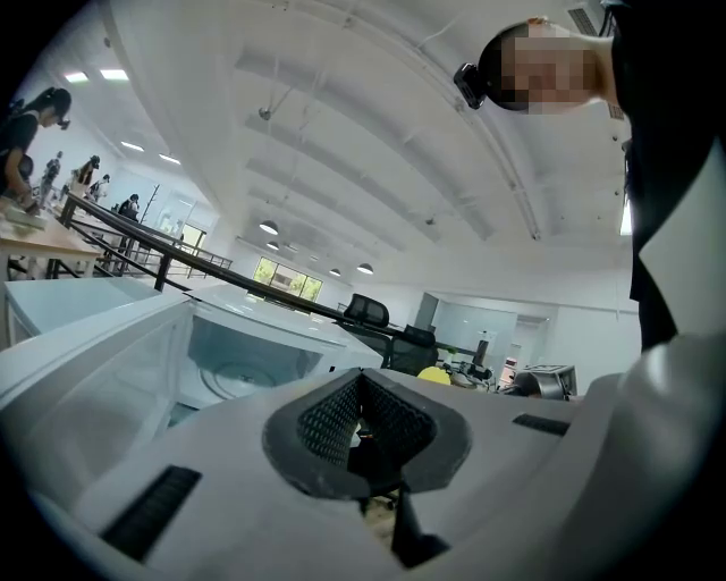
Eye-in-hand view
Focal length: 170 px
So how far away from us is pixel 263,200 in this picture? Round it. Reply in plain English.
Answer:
Looks like 4.4 metres.
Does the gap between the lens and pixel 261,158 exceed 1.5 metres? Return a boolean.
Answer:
true
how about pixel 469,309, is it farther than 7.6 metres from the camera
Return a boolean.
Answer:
false
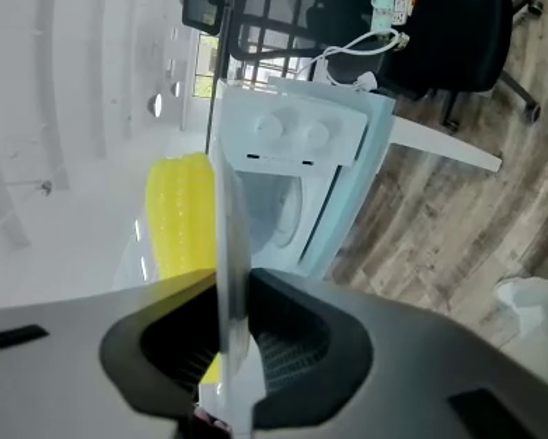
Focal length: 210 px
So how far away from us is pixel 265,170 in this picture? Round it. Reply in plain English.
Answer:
Looks like 0.4 metres.
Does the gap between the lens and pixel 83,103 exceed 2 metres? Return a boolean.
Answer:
true
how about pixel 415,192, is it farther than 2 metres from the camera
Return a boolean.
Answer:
false
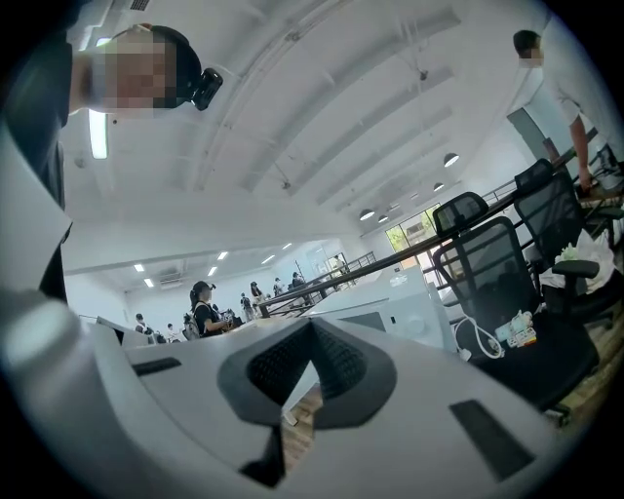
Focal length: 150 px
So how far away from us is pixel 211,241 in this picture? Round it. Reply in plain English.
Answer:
Looks like 2.4 metres.
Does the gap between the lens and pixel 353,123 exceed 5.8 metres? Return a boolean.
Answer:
false
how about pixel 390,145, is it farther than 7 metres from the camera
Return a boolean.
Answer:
false
